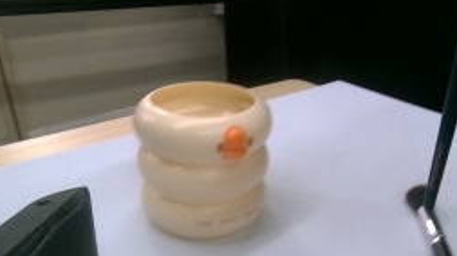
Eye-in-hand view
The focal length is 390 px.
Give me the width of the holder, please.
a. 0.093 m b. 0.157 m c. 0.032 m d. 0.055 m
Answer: a
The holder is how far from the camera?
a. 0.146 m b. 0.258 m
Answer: b
